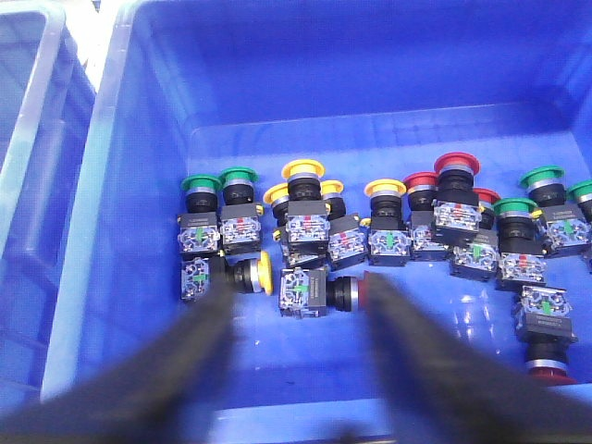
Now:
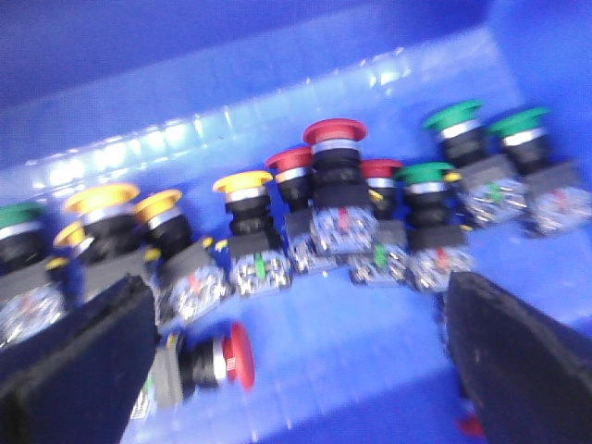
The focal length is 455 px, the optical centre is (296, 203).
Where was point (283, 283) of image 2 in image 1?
[403, 254]
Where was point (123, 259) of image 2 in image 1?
[314, 202]
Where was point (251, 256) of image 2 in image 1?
[384, 231]
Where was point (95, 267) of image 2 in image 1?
[296, 202]
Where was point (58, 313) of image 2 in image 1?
[256, 235]
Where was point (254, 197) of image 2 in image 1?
[393, 196]
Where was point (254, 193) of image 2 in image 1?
[393, 194]
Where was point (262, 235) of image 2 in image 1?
[394, 219]
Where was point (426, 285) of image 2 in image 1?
[509, 277]
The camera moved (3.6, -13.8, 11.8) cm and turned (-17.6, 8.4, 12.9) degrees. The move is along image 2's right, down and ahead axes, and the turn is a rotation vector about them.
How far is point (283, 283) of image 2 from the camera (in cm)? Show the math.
Match in image 1: (403, 254)
Lens distortion: small
With the camera's turn undone = (403, 254) rotated by (17.6, -8.4, -12.9) degrees = (329, 96)
Shift in y = 96 − 283 = -187 px
Pixels from centre = 96 − 203 = -107 px
Depth = (focal length × move down − pixels from centre × move ahead) ÷ shift = (455 × (-13.8) − (-107) × 11.8) ÷ (-187) = (-6279 − (-1262.6)) ÷ (-187) = -5016.4 ÷ (-187) = 26.8 cm
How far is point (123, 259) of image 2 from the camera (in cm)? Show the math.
Match in image 1: (314, 202)
Lens distortion: small
With the camera's turn undone = (314, 202) rotated by (17.6, -8.4, -12.9) degrees = (229, 62)
Shift in y = 62 − 259 = -197 px
Pixels from centre = 62 − 203 = -141 px
Depth = (focal length × move down − pixels from centre × move ahead) ÷ shift = (455 × (-13.8) − (-141) × 11.8) ÷ (-197) = (-6279 − (-1663.8)) ÷ (-197) = -4615.2 ÷ (-197) = 23.4 cm
